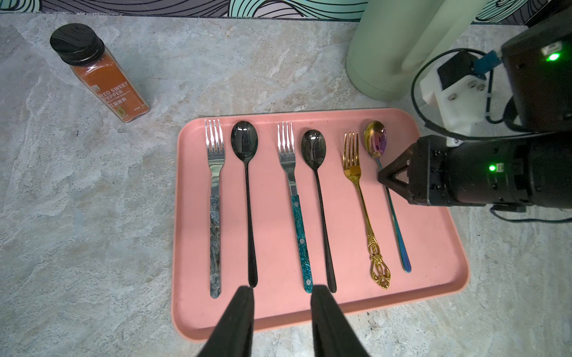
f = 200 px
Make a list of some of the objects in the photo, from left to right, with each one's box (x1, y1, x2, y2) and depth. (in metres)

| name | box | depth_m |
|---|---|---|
| red pepper spice bottle | [50, 24, 149, 122] | 0.210 |
| pink tray | [172, 109, 469, 342] | 0.276 |
| silver fork | [205, 119, 225, 298] | 0.298 |
| black spoon | [231, 121, 258, 288] | 0.288 |
| silver fork | [277, 122, 313, 293] | 0.311 |
| black spoon | [301, 129, 337, 293] | 0.296 |
| gold fork | [343, 132, 391, 289] | 0.263 |
| light green pitcher | [346, 0, 487, 101] | 0.273 |
| iridescent spoon | [364, 121, 411, 273] | 0.314 |

